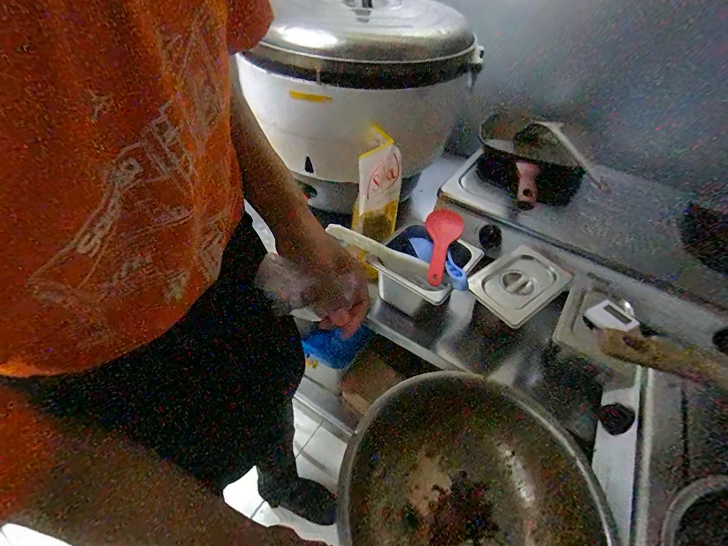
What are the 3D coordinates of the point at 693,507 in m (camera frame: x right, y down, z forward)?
(0.346, 0.246, 0.374)

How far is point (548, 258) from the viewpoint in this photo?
1.946 ft

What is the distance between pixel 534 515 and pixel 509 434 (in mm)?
88

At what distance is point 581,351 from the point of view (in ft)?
1.69

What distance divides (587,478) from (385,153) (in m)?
0.53

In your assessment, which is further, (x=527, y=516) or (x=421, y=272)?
(x=421, y=272)

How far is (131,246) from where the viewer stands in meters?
0.41

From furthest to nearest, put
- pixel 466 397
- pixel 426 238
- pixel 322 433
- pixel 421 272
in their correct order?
pixel 322 433, pixel 426 238, pixel 421 272, pixel 466 397

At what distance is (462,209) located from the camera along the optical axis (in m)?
0.75

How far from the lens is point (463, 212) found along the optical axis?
0.75 m

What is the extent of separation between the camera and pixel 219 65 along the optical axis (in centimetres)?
39.0

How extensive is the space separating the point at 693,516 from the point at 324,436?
102.4 cm

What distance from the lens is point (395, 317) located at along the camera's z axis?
65.9 cm

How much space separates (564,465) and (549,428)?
0.132 feet

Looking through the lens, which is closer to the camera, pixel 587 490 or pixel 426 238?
pixel 587 490

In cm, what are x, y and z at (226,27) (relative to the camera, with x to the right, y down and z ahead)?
(-14.4, -25.6, 37.3)

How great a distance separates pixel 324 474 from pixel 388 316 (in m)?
0.78

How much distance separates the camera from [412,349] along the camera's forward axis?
2.125ft

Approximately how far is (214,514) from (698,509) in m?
0.53

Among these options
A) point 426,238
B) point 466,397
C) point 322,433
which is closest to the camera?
point 466,397

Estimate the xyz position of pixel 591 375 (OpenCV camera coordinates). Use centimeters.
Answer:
(32.5, 14.7, 50.8)

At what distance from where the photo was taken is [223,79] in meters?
0.39
